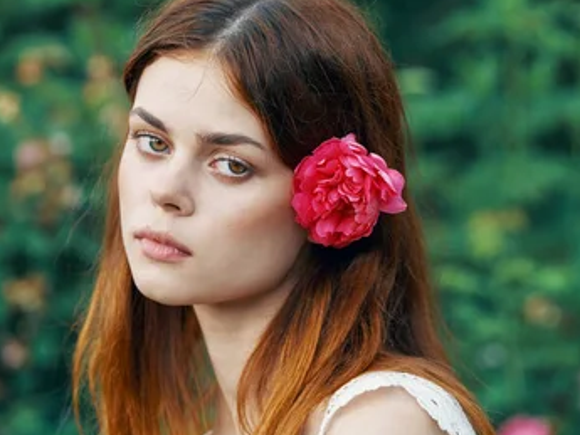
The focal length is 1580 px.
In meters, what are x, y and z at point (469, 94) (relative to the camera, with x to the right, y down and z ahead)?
(0.47, -0.32, 4.16)

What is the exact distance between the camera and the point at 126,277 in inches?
95.5

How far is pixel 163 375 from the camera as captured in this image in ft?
8.21

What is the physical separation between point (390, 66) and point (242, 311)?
15.8 inches

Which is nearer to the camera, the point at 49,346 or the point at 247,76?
the point at 247,76

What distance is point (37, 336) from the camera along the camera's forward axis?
388 centimetres

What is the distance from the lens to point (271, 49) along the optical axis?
2.07 m

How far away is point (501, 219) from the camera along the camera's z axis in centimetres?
396

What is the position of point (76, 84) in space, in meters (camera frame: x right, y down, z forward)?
(-0.59, -0.37, 4.38)

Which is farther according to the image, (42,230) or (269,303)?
(42,230)

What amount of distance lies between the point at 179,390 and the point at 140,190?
0.52m

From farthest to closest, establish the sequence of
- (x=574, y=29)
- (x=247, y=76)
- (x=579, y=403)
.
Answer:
(x=574, y=29) > (x=579, y=403) > (x=247, y=76)

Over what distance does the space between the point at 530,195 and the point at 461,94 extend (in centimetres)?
34

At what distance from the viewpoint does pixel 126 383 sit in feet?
8.14

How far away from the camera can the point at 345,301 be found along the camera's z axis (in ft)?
7.09

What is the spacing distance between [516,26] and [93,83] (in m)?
1.11

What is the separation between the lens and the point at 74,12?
4.80m

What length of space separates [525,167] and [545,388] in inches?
23.5

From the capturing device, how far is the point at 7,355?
386 cm

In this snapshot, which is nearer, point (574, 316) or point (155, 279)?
point (155, 279)

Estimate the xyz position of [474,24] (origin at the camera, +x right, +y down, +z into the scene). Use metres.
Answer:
(0.48, -0.51, 4.13)

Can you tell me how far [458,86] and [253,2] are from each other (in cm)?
284

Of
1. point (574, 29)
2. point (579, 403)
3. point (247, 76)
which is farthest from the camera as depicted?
point (574, 29)
